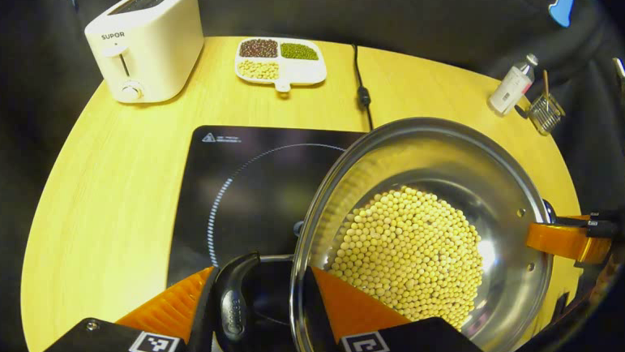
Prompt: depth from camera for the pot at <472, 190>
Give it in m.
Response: 0.232 m.

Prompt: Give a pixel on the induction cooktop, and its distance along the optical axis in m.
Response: <245, 190>, 0.233 m

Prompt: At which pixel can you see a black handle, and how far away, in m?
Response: <235, 306>, 0.109 m

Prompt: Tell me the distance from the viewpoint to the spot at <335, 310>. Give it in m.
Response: 0.097 m.

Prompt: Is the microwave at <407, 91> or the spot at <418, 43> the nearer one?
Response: I can't spot any microwave.

